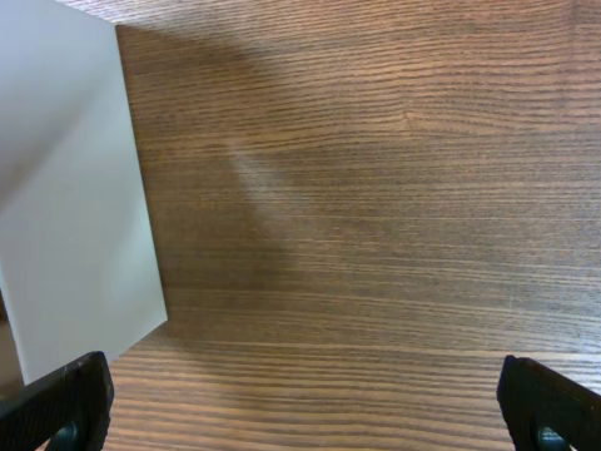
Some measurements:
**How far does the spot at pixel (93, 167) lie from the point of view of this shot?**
I'd estimate 21.5 cm.

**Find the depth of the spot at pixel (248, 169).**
Close to 23.7 cm.

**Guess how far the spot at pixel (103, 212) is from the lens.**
The spot at pixel (103, 212) sits about 22.0 cm away.

